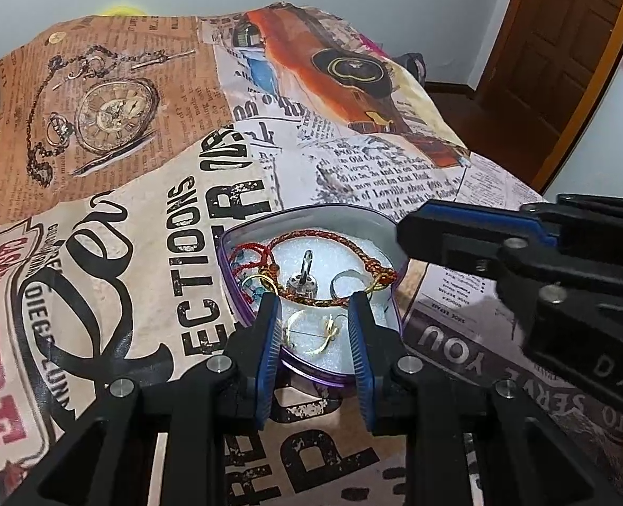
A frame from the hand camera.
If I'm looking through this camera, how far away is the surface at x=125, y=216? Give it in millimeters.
222 millimeters
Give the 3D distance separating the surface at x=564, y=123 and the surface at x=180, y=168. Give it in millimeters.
1906 millimeters
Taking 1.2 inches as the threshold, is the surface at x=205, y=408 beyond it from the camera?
Yes
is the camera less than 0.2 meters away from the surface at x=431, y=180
No
